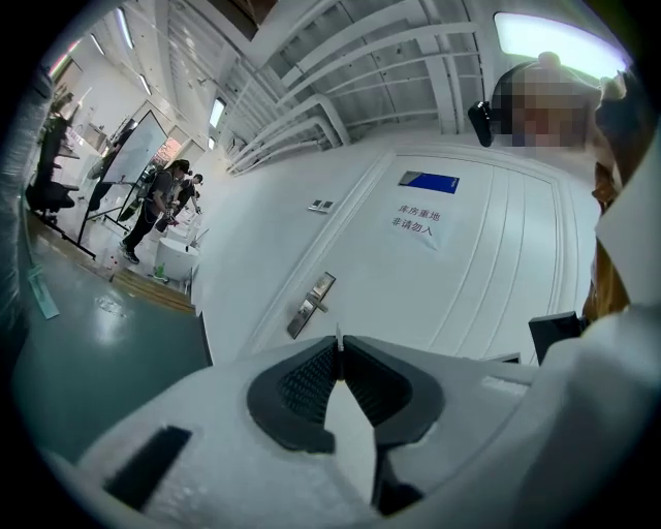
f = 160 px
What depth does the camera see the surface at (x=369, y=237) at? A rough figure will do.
The camera is separated from the surface at (x=369, y=237) by 70 cm.
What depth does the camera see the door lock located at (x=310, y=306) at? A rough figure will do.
The camera is separated from the door lock located at (x=310, y=306) by 68 cm.
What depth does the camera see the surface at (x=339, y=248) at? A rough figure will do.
The camera is separated from the surface at (x=339, y=248) by 76 cm.
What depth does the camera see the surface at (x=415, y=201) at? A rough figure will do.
The camera is separated from the surface at (x=415, y=201) by 65 cm.
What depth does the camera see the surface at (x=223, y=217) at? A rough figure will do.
The camera is separated from the surface at (x=223, y=217) by 251 cm.
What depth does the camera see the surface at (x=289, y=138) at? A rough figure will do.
The camera is separated from the surface at (x=289, y=138) by 167 cm.
